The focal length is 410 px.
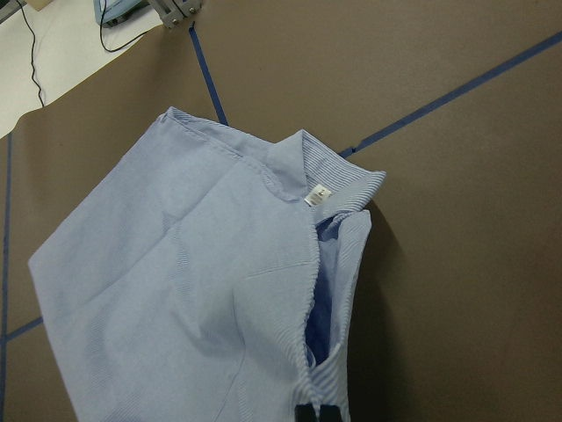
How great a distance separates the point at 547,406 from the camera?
0.291 metres

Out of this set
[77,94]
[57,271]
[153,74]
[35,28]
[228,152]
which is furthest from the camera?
[35,28]

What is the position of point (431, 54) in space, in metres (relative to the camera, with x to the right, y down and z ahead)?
(0.163, -0.169, 0.444)

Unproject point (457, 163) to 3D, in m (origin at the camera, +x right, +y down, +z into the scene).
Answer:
(0.166, -0.043, 0.386)

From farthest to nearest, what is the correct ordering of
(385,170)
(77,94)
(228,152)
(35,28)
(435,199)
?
(35,28) → (77,94) → (228,152) → (385,170) → (435,199)

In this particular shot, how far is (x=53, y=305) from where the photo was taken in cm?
50.8

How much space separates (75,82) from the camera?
92.7 cm

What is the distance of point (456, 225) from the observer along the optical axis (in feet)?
1.195

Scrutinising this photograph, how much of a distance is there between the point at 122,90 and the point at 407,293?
54.0 cm

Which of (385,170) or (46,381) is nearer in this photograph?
(385,170)

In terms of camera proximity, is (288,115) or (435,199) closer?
(435,199)

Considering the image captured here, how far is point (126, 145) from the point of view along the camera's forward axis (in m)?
0.593

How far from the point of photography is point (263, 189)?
0.414 m

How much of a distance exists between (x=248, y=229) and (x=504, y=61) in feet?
1.004

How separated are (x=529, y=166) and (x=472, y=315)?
142 mm

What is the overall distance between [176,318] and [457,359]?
264mm

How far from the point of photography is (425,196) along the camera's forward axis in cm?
38.6

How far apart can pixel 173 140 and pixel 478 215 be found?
359mm

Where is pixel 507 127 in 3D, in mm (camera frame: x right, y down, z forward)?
(211, -77, 380)

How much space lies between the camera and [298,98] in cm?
49.7

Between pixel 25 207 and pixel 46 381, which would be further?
pixel 25 207

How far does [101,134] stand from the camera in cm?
62.9

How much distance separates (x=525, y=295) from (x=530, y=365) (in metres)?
0.052
